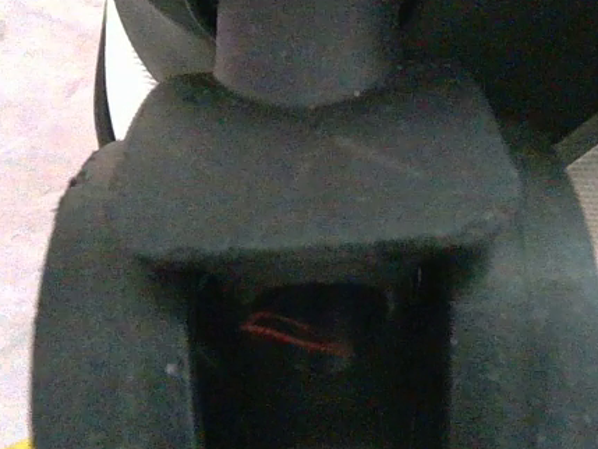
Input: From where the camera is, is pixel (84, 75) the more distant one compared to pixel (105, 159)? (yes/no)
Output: Yes
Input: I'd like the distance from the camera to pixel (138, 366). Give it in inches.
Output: Approx. 1.8 inches
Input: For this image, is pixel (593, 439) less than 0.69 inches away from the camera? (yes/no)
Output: No
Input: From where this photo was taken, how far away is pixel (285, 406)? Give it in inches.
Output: Approx. 2.5 inches
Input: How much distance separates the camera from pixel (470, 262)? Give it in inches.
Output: Approx. 1.8 inches
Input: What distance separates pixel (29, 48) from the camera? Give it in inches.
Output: Approx. 10.2 inches
